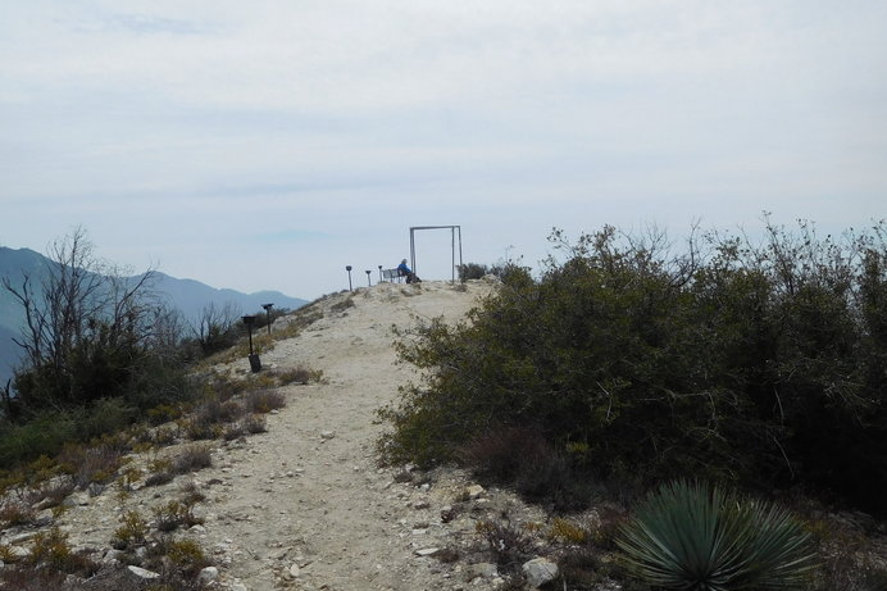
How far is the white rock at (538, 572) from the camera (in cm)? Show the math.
Endpoints: (522, 572), (559, 572)
Real size ~ 29.2 cm
Size in pixels = 559 - 522 = 37 px
Focal length ~ 690 px
Depth = focal length * real size / size in pixels = 690 * 29.2 / 37 = 544.5 cm
